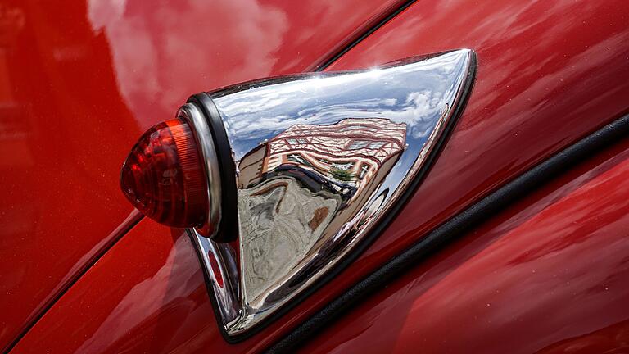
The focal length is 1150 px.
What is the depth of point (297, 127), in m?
0.598
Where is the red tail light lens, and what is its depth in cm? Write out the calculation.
Location: (167, 176)
Edges: (155, 125), (179, 226)
Size in the image = sqrt((179 - 155)**2 + (226 - 125)**2) = 104 px
Physical size ~ 5.3 cm
Depth = focal length * physical size / size in the image = 1150 * 5.3 / 104 = 58.6 cm
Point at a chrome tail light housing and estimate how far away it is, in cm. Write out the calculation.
Location: (313, 174)
Edges: (207, 270), (465, 49)
Size in the image = sqrt((465 - 207)**2 + (270 - 49)**2) = 340 px
Physical size ~ 18.1 cm
Depth = focal length * physical size / size in the image = 1150 * 18.1 / 340 = 61.2 cm
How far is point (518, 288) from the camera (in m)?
0.580
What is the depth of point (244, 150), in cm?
58.2
